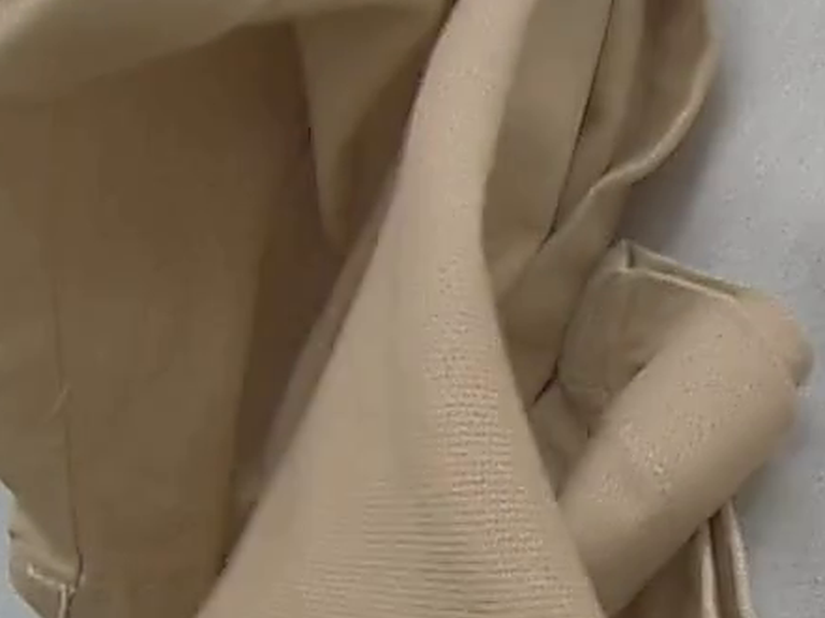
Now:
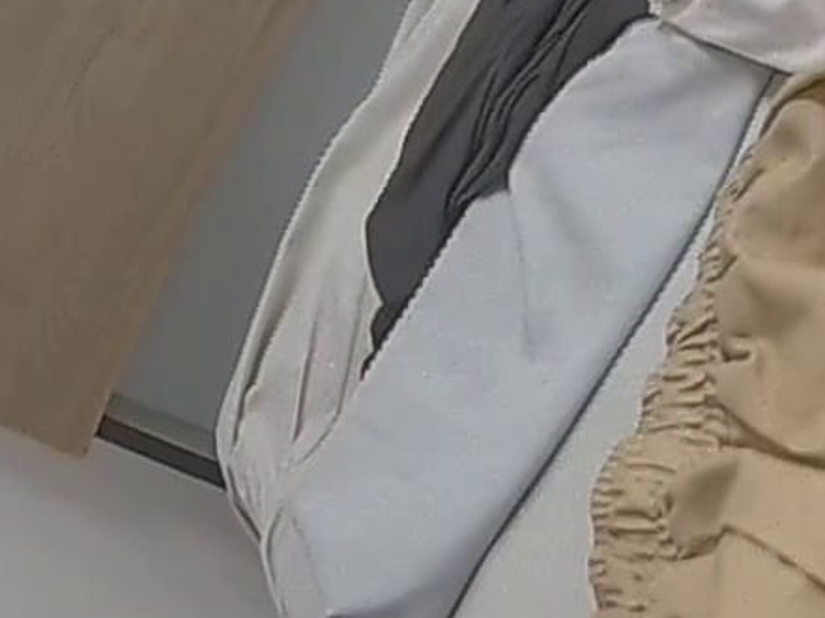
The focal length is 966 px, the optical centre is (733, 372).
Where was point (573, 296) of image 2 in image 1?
hidden
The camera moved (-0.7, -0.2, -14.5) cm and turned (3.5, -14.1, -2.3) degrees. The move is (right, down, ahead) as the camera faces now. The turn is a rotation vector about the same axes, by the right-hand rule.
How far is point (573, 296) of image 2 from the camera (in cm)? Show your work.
Match in image 1: hidden, so can't triangulate
Depth by eye ≈ 40.0 cm
